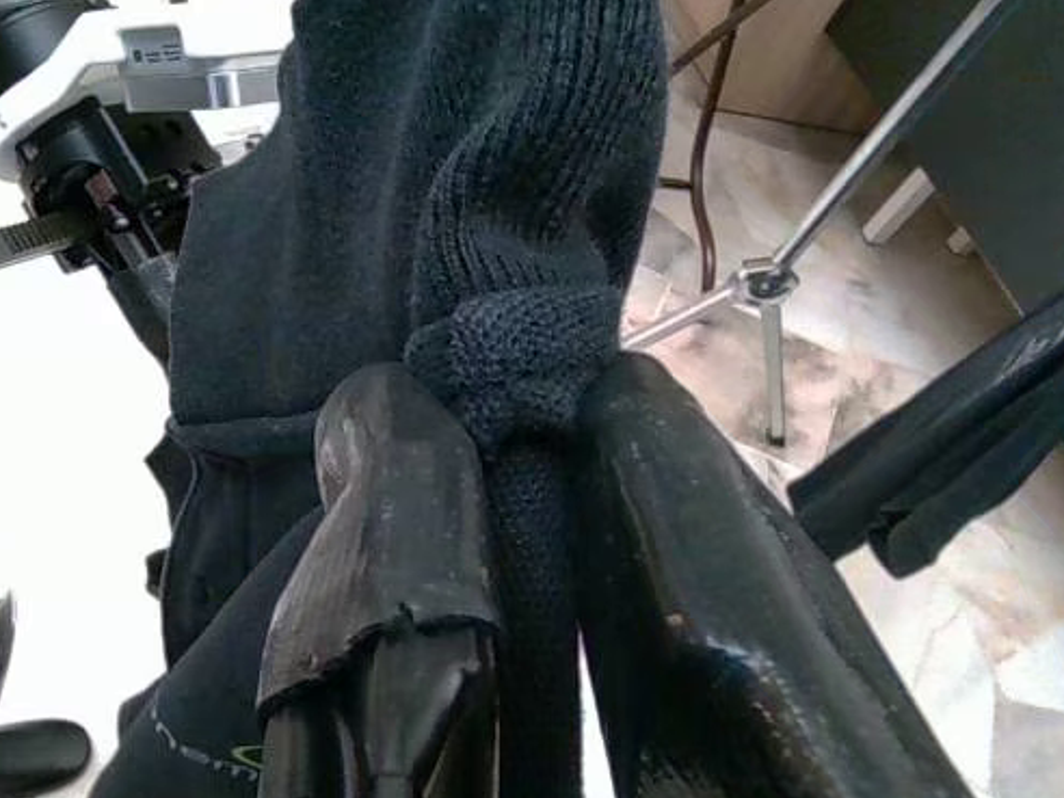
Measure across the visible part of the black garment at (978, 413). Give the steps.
Physical span ~ 10.3 cm
Edge pixels: (947, 372), (1026, 478)
Span in pixels = sqrt((1026 - 947)**2 + (478 - 372)**2) = 132 px
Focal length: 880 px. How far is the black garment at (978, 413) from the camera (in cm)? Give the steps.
Depth = focal length * physical span / span in pixels = 880 * 10.3 / 132 = 68.7 cm
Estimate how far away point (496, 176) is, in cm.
8.6
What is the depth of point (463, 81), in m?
0.094
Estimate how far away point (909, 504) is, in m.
0.729
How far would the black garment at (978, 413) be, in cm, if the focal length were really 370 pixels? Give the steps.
Depth = focal length * physical span / span in pixels = 370 * 10.3 / 132 = 28.9 cm
